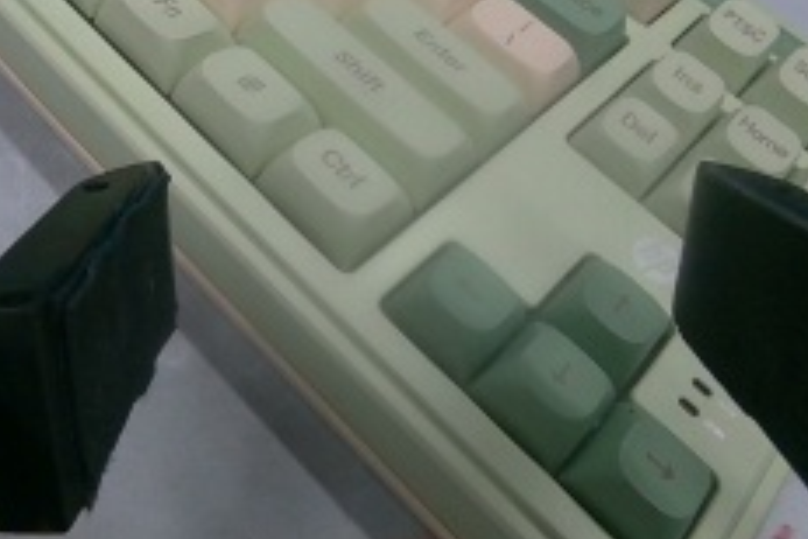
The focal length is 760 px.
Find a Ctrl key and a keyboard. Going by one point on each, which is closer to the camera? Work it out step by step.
Ctrl key: at (323, 180), depth ≈ 12.8 cm
Keyboard: at (313, 1), depth ≈ 15.7 cm
Compare the depths: 12.8 < 15.7
Answer: Ctrl key
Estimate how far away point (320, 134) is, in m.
0.133
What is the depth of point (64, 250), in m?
0.072
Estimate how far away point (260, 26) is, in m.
0.146
